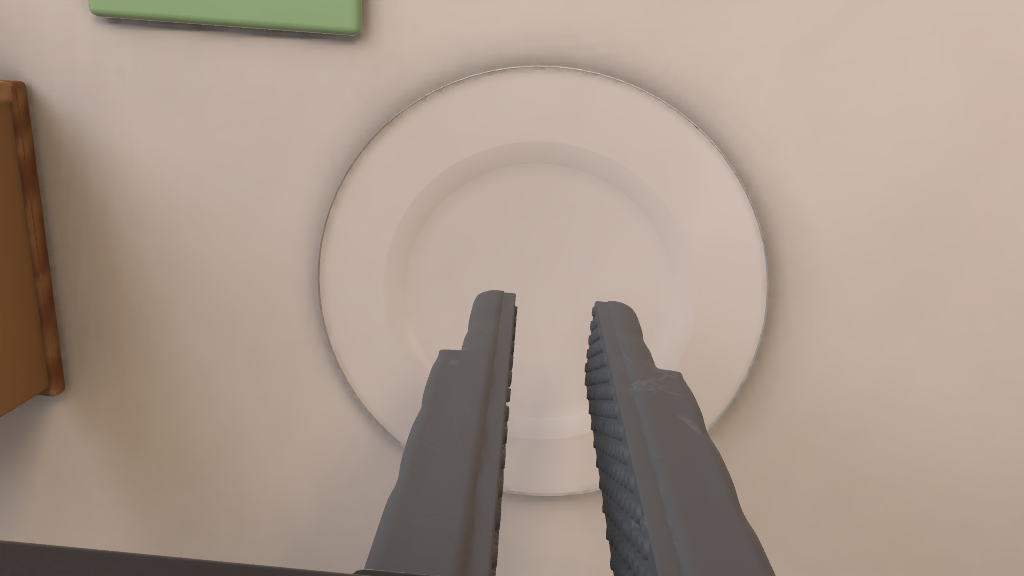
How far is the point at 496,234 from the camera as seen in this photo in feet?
0.905

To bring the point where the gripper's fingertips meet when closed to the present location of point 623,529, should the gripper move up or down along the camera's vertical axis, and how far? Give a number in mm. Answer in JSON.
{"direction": "down", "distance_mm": 27}

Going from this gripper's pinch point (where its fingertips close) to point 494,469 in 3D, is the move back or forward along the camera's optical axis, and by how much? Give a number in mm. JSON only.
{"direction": "back", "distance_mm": 90}

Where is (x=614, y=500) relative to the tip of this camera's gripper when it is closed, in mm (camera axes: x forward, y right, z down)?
(-72, 8, 26)

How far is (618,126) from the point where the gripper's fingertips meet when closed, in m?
0.089

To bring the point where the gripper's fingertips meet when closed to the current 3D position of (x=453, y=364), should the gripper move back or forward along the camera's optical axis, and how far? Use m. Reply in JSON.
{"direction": "back", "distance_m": 0.055}

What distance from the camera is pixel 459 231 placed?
0.277m

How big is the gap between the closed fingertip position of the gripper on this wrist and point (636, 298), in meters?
0.080

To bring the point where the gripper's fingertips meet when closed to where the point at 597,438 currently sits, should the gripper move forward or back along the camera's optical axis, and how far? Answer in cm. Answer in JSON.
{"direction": "back", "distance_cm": 4.1}

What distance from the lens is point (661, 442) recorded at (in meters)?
0.128

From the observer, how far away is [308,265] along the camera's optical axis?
0.958 ft

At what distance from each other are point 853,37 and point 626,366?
16.2 cm

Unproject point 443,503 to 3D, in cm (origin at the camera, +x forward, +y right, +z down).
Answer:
(10.6, -1.0, 3.1)

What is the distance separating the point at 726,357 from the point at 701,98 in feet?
0.316

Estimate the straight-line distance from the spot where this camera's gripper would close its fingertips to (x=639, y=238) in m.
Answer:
0.080

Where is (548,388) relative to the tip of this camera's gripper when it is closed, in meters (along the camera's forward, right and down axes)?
(0.085, 0.003, 0.026)

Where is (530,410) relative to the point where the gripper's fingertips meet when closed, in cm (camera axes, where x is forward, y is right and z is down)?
(8.9, -0.4, 3.6)

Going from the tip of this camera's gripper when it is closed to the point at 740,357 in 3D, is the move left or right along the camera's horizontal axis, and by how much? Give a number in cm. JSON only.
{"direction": "right", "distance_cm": 7.5}

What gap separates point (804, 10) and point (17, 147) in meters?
0.291

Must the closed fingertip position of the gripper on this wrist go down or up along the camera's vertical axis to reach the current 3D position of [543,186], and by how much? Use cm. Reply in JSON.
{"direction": "up", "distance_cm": 5.1}
